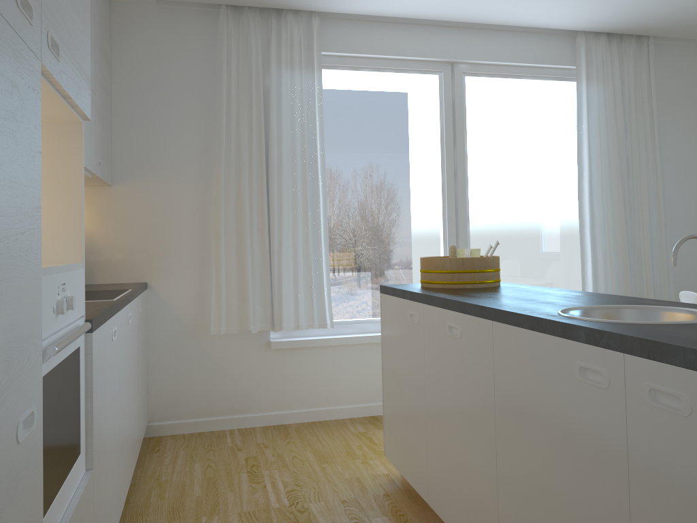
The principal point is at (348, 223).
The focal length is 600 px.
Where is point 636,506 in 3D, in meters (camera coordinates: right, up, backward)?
(0.61, -0.59, -1.27)

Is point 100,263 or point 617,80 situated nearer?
point 100,263

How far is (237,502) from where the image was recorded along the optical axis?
8.95 ft

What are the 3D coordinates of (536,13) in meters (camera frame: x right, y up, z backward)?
(1.28, 1.43, -4.10)

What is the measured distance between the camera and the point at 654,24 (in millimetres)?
4366

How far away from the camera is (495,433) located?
6.14 ft

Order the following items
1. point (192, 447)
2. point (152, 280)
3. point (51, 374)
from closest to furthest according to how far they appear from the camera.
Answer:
1. point (51, 374)
2. point (192, 447)
3. point (152, 280)

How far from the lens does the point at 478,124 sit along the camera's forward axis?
444 cm

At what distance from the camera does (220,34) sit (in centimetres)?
385

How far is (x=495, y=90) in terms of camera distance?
4.49 meters

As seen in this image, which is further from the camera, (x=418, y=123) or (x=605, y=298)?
(x=418, y=123)

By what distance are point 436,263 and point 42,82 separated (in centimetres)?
184

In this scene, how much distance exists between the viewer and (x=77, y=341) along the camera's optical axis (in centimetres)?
169

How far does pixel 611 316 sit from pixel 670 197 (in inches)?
134

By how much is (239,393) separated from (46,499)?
102 inches

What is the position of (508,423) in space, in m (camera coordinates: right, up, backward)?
(0.48, -0.59, -1.79)

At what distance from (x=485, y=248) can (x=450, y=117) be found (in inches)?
39.0

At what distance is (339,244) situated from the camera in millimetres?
4153

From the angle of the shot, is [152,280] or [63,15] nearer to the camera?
[63,15]

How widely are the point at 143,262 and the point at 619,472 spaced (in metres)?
3.08

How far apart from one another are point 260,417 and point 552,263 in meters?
2.40

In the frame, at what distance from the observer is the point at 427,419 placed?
2435 millimetres

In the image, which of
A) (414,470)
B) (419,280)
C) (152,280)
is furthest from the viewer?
(419,280)
